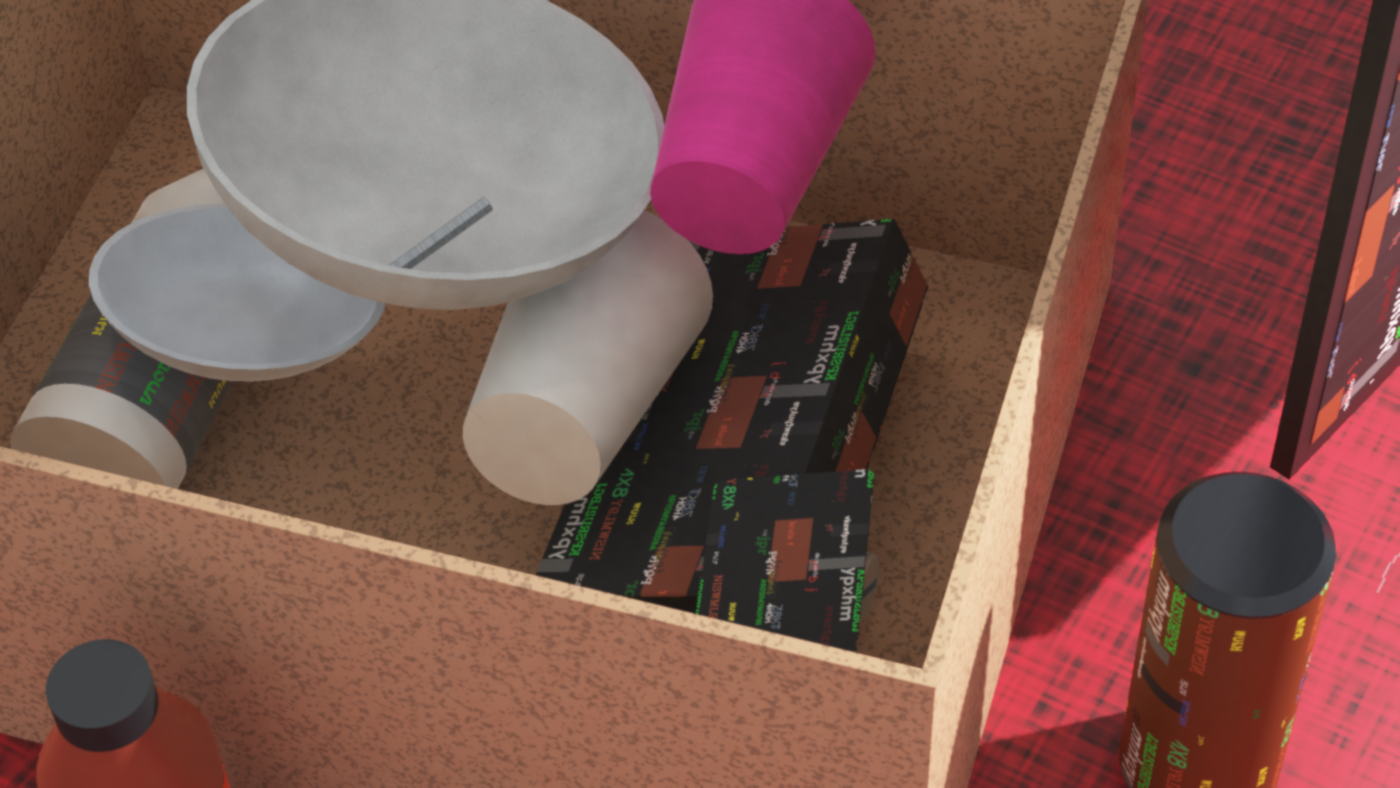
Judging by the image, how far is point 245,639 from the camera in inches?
34.10

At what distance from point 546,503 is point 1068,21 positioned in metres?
0.245

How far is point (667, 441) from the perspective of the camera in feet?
3.210

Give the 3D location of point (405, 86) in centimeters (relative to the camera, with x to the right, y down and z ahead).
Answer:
(-10.4, -10.8, 99.9)

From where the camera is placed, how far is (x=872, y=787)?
822mm

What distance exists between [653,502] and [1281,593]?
0.748 feet

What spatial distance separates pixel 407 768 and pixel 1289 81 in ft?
1.568

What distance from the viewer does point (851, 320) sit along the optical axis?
3.222 feet

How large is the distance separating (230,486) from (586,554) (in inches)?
5.95

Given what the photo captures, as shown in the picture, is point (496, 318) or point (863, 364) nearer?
point (863, 364)

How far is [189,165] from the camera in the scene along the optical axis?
3.695 feet

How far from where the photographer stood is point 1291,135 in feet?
3.692

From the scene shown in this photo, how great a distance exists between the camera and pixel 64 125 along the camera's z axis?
108.4 centimetres

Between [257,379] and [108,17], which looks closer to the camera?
[257,379]

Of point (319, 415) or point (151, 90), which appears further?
point (151, 90)

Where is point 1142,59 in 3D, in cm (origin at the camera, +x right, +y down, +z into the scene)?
(18.0, -13.6, 115.3)

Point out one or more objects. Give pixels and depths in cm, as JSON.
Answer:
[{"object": "card", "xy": [789, 555], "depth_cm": 90.0}]

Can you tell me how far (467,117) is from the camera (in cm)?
100.0
